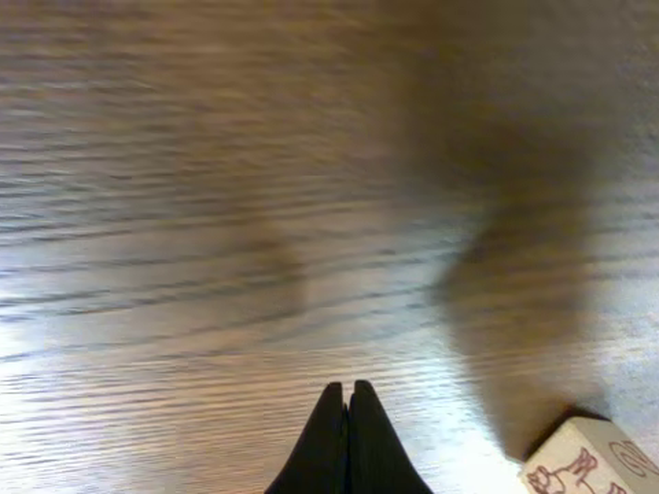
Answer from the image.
Question: In terms of distance to the camera, which is greater: the spot at pixel (603, 397) or the spot at pixel (290, 346)?
Answer: The spot at pixel (603, 397), it's more distant.

Question: Where along the depth axis is the spot at pixel (143, 28), counting from the camera? A rough figure will do.
Answer: About 3 in.

Question: Quick one: depth of the spot at pixel (320, 107)? A rough figure will do.
Answer: About 3 in from the camera.

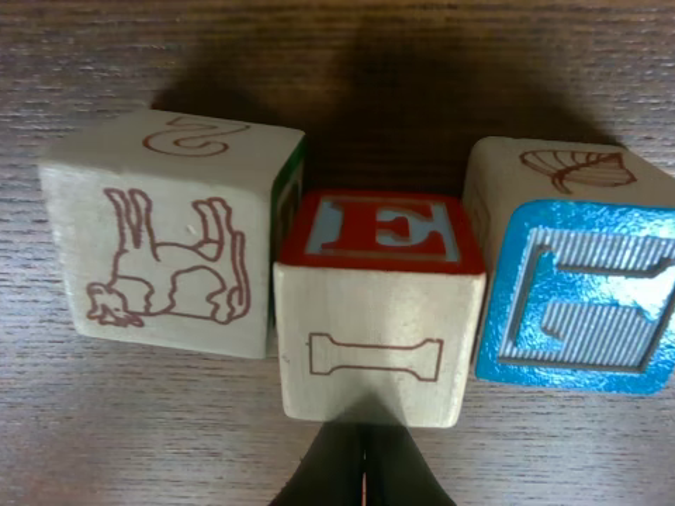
Question: In terms of distance to the camera, which is greater: the spot at pixel (602, 309) or the spot at pixel (564, 465)?
Answer: The spot at pixel (564, 465), it's more distant.

Question: Where along the depth axis is the spot at pixel (446, 467), counting from the camera? A rough figure will do.
Answer: About 5 in.

Question: Quick one: depth of the spot at pixel (446, 121)? A rough figure will do.
Answer: About 3 in from the camera.

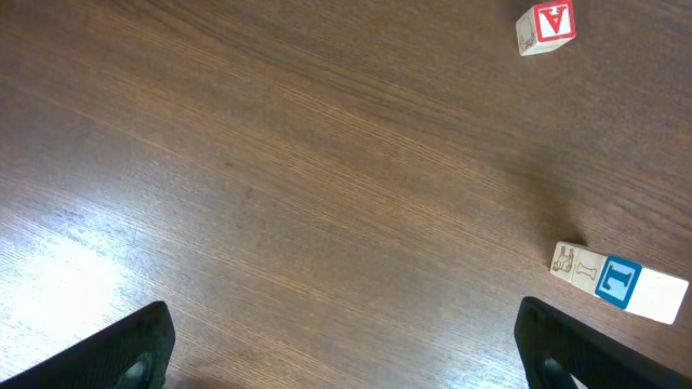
Question: Where along the depth axis is the spot at pixel (125, 65), counting from the camera? A rough figure will do.
Answer: About 12 in.

Question: Quick one: depth of the spot at pixel (551, 287)? A rough figure will do.
Answer: About 12 in from the camera.

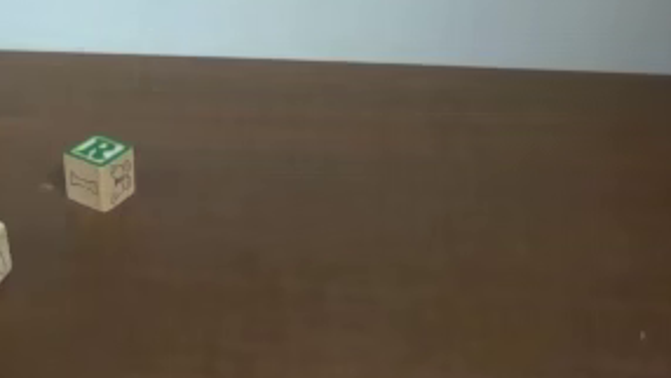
Question: Where along the depth axis is the spot at pixel (109, 92), counting from the camera? A rough figure will do.
Answer: About 22 in.

Question: Quick one: depth of the spot at pixel (315, 329)? A rough figure will do.
Answer: About 14 in from the camera.

